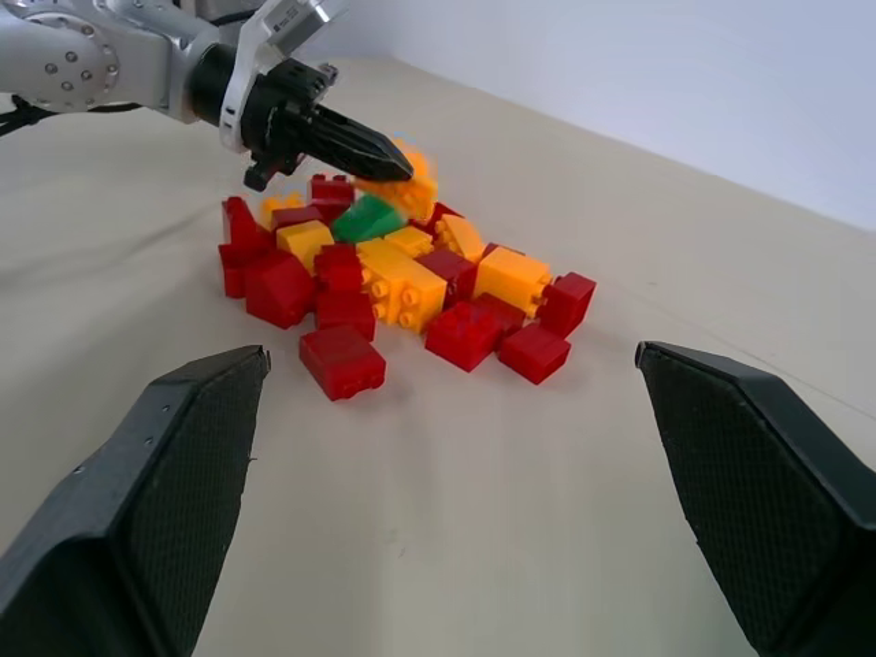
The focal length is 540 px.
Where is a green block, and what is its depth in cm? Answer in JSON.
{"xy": [372, 218], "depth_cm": 35.1}
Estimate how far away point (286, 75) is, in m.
0.313
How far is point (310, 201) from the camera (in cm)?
39.5
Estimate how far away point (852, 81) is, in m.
0.551
